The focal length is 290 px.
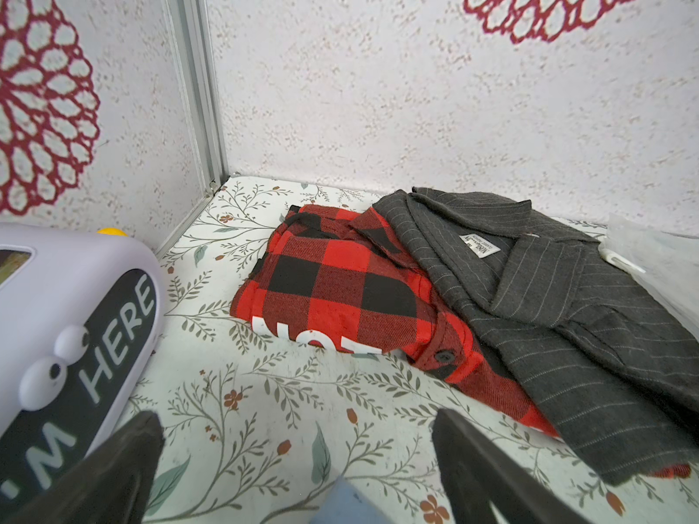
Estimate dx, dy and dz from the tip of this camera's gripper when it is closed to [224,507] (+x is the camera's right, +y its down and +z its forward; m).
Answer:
(-0.055, 0.080, 0.062)

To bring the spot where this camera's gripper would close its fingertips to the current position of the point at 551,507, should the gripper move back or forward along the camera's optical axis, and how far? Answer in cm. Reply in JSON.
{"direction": "back", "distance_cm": 2.8}

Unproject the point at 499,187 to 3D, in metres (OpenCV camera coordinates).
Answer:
(0.197, -0.096, 0.434)

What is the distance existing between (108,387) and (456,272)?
24.9 centimetres

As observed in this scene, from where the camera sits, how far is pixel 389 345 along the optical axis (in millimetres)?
198

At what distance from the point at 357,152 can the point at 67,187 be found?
33.7 cm

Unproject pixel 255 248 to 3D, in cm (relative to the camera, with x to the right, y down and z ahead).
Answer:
(-10.5, -1.4, 31.0)

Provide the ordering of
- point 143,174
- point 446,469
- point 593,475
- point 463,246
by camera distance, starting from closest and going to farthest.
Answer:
point 446,469 → point 593,475 → point 463,246 → point 143,174

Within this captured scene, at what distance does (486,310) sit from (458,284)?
0.081 feet

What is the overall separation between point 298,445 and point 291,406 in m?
0.023

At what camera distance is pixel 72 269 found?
13.6 cm

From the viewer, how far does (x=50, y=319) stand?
118 mm

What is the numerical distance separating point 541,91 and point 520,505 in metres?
0.411

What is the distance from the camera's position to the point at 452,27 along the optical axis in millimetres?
334

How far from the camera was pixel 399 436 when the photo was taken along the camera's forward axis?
7.78 inches

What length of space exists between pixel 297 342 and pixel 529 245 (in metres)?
0.207

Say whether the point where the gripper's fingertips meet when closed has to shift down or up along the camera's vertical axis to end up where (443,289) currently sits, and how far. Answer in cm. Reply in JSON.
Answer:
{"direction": "up", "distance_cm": 3.0}

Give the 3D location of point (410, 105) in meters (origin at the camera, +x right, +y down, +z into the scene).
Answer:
(0.073, -0.184, 0.383)

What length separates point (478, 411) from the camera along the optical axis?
217 millimetres

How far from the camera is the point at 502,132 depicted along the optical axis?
39.4 centimetres

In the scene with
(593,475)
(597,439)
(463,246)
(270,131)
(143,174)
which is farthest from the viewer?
(270,131)

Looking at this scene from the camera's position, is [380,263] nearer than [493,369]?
No

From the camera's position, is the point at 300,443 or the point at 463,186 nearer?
the point at 300,443

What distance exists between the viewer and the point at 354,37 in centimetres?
34.4

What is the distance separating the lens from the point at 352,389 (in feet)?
0.704

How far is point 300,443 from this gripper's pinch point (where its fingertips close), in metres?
0.110

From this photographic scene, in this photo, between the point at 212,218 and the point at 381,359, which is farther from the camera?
the point at 212,218
